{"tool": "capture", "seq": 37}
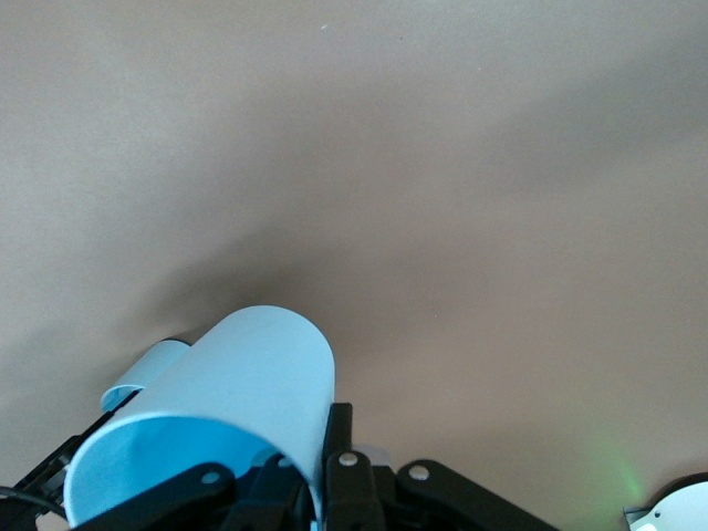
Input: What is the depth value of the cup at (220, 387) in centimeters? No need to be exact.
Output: approx. 12 centimetres
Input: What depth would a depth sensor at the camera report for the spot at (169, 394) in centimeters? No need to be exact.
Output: approx. 11 centimetres
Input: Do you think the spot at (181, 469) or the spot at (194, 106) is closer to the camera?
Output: the spot at (181, 469)
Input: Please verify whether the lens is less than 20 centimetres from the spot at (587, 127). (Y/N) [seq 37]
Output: N
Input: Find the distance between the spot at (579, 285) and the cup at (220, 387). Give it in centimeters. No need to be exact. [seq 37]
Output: approx. 38 centimetres
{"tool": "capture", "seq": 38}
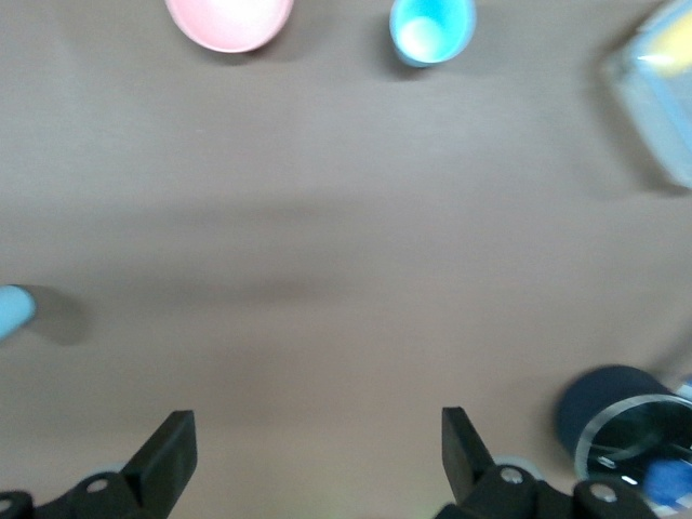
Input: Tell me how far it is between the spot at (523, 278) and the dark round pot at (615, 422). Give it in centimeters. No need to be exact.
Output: approx. 23 centimetres
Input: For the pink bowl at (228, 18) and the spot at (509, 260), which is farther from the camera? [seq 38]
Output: the spot at (509, 260)
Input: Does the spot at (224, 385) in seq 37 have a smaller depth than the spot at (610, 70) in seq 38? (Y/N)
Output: Y
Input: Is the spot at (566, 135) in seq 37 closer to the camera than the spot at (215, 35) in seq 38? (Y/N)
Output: Y
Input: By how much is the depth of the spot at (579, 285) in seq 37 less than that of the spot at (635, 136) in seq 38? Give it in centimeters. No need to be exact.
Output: 9 centimetres
